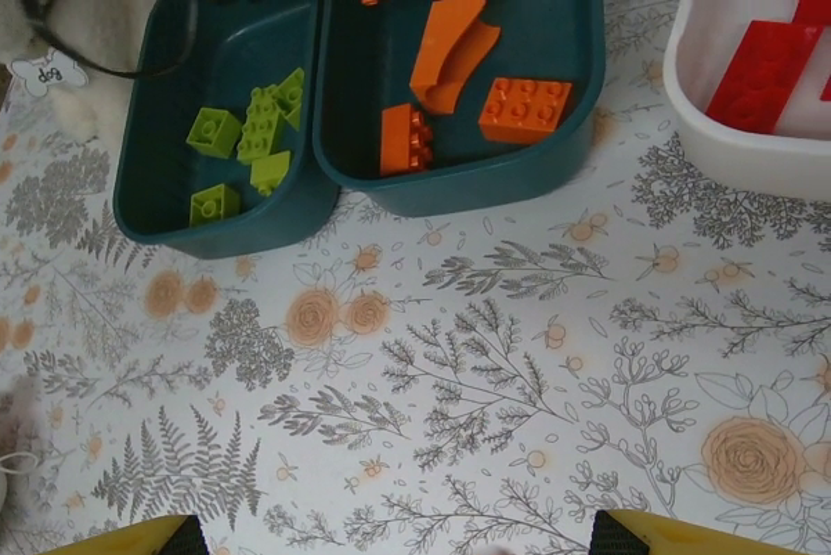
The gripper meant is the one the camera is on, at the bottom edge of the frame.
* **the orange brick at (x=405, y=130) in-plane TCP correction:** 0.4 inches right / 1.7 inches up
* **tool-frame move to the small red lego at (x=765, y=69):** 7.2 inches right / 3.0 inches up / 8.7 inches forward
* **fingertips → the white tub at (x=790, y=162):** 9.3 inches
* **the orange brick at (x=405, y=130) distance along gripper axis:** 11.2 inches
